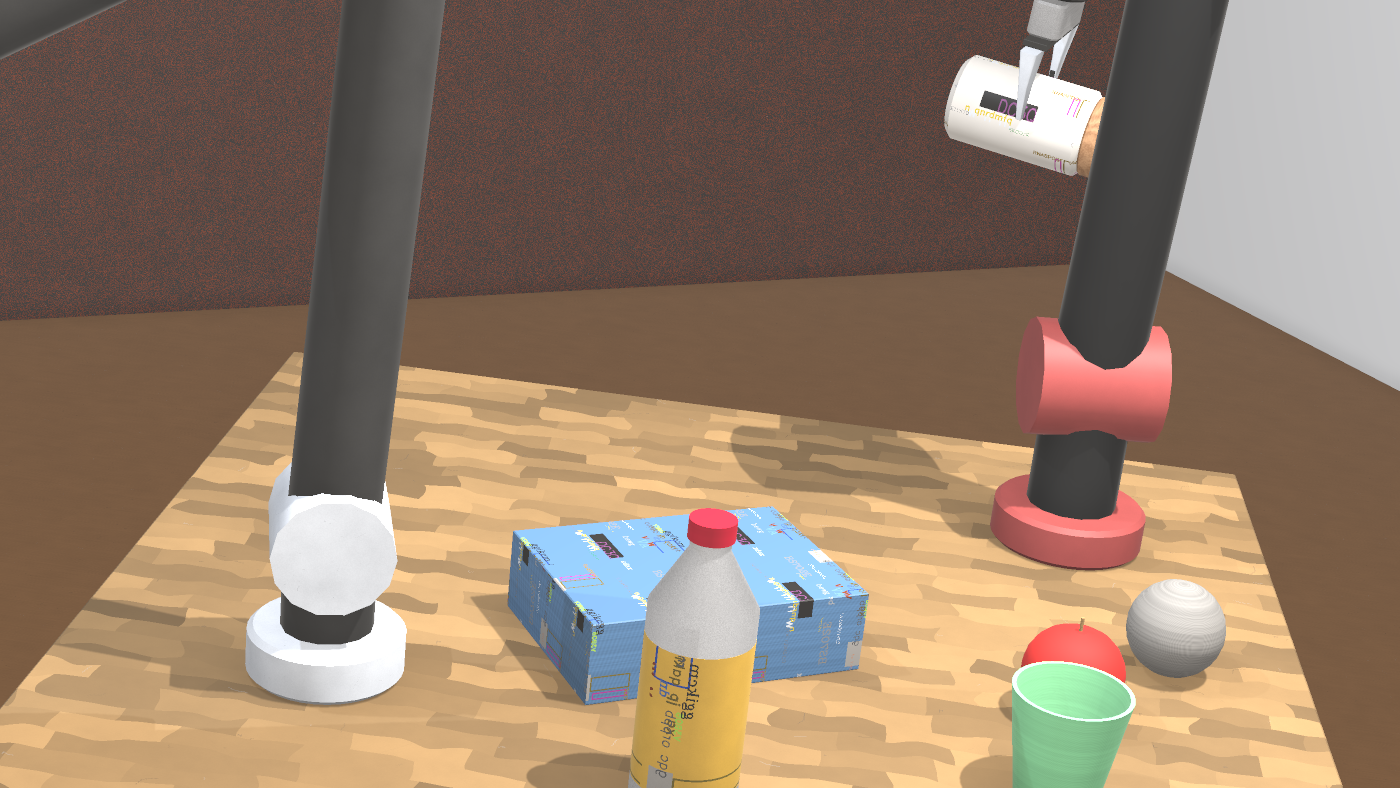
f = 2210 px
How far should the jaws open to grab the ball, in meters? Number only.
0.07
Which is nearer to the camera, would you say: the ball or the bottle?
bottle
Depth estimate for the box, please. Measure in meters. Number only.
1.56
